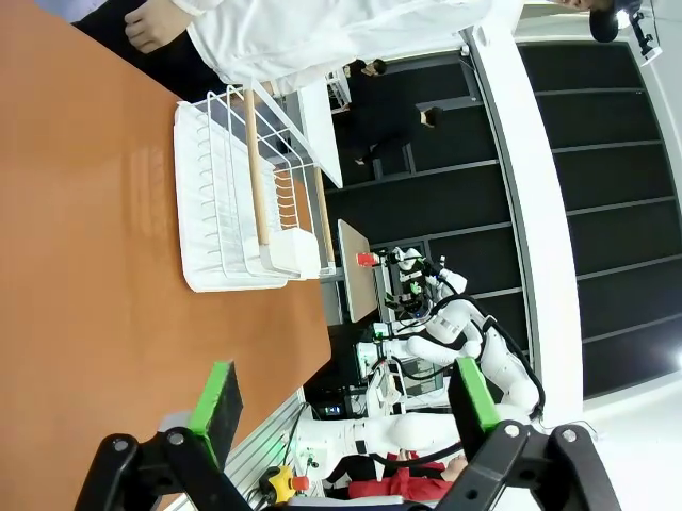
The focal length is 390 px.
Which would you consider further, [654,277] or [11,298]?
[654,277]

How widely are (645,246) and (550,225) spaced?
4.695 feet

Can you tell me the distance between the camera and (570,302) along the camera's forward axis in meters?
4.101

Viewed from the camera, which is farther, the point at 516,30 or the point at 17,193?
the point at 516,30

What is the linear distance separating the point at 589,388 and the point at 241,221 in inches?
203.24

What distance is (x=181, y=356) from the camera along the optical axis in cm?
48.7

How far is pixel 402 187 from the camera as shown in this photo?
488.7 centimetres

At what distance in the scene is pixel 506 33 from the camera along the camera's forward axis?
13.264 ft

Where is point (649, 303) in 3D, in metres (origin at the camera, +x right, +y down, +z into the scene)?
(4.008, 0.554, 3.862)

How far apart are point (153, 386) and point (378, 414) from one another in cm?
207.7

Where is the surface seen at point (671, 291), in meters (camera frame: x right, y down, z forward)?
(4.363, 0.394, 3.739)

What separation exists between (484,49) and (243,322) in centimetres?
489.5

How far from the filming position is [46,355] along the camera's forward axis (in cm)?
27.2

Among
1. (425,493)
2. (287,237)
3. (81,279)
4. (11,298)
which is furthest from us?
(425,493)

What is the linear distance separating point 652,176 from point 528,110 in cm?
191.9

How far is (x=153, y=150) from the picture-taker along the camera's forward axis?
0.493m

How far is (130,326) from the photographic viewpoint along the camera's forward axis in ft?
1.308

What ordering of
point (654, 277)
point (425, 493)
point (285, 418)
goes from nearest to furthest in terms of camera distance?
point (285, 418), point (425, 493), point (654, 277)

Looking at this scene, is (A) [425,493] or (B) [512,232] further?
(B) [512,232]

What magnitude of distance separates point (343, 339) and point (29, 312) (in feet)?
6.435

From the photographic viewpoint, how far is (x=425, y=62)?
4638 mm

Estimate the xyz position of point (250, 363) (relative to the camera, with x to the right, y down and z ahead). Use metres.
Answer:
(-0.166, 0.190, 0.688)

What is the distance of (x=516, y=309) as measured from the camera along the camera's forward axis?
4.507 meters
